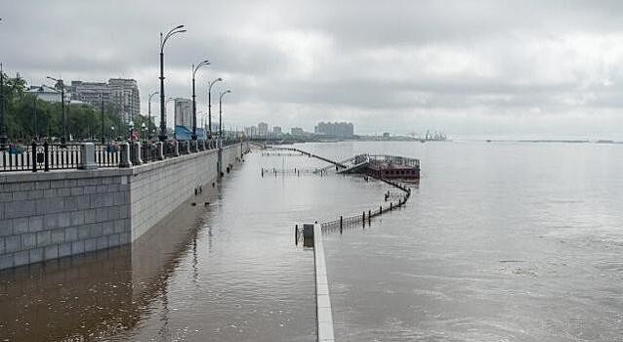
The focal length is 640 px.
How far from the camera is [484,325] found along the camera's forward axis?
18.7 metres

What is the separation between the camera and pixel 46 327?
16.8 metres

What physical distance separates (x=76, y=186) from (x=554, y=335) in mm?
17633

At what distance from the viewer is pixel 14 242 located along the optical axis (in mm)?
22312

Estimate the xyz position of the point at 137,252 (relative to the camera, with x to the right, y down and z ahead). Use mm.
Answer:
(-7271, 3402, 26672)

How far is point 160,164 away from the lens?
3450 centimetres

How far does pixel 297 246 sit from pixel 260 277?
252 inches

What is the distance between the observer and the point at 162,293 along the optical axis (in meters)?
20.5

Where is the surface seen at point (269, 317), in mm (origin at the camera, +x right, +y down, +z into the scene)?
(-1151, 4049, 17734)

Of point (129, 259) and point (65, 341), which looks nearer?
point (65, 341)

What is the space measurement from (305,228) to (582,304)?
42.4 feet

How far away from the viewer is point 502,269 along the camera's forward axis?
27.0 meters

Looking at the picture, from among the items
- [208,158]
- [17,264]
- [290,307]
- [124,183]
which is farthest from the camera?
[208,158]

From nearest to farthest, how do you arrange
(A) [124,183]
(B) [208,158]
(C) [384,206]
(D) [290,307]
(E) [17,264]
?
(D) [290,307], (E) [17,264], (A) [124,183], (C) [384,206], (B) [208,158]

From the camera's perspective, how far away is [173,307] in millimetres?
18797

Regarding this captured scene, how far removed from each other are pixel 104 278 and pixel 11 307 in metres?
3.91

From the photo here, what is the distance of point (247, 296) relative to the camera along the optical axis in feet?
65.1

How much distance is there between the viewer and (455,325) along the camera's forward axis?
1858cm

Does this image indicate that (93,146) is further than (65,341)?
Yes

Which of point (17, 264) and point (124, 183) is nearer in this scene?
point (17, 264)

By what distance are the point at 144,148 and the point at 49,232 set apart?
9.26m

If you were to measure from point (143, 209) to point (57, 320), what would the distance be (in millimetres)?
13079

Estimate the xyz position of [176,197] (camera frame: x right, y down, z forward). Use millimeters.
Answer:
(-9083, 1803, 42938)
